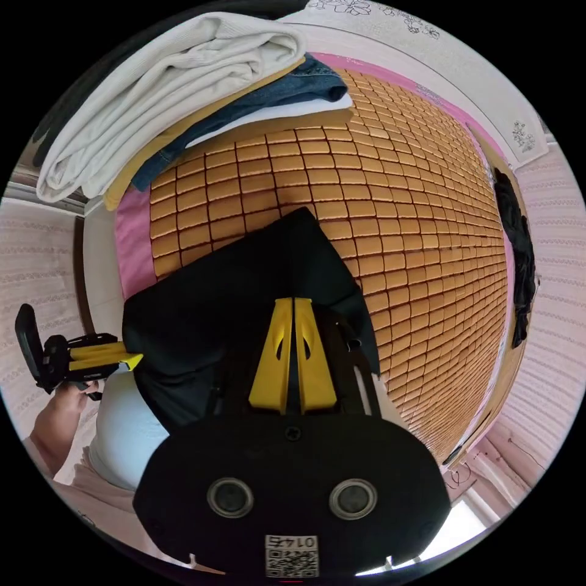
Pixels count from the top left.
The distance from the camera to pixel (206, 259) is 13 centimeters.
